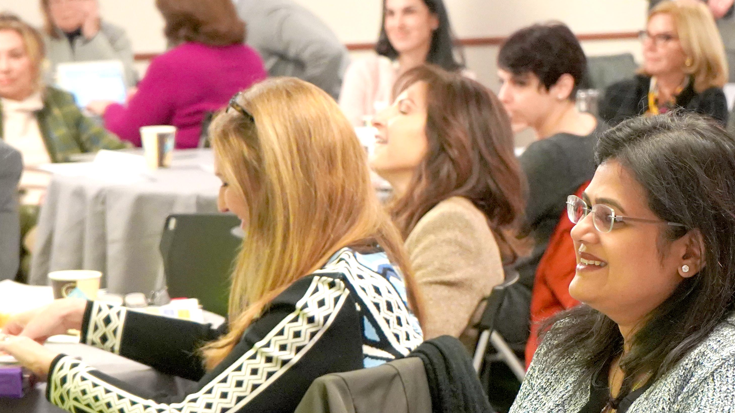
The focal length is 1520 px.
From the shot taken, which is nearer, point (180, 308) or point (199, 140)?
point (180, 308)

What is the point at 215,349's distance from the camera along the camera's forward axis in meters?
2.50

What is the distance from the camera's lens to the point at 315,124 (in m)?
2.46

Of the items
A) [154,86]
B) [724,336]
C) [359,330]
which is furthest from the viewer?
[154,86]

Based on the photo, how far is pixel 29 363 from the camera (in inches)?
100

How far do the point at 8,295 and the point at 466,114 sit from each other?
3.66 feet

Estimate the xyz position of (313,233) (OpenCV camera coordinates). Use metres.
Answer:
(-0.09, 0.04, 2.44)

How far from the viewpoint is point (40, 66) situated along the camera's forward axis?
19.3ft

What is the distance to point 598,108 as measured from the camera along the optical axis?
6.81 meters

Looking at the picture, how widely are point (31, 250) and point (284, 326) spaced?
10.9 feet

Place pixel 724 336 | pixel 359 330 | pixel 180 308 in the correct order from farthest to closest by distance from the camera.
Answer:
pixel 180 308 > pixel 359 330 > pixel 724 336

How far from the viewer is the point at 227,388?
7.56 feet

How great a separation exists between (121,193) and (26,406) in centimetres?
233

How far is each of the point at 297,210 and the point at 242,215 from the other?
11 centimetres

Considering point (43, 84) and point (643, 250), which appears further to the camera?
point (43, 84)

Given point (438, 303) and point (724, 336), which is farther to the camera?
point (438, 303)

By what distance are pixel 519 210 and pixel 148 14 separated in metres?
5.97

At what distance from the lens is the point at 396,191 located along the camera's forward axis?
360 centimetres

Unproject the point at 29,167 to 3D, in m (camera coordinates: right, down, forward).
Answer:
(-1.24, -0.14, 5.66)

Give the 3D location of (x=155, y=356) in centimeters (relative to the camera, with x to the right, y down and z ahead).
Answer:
(-37, 26, 271)

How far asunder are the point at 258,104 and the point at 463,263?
3.83 ft

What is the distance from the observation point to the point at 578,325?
6.46 ft

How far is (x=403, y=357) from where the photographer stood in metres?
2.33
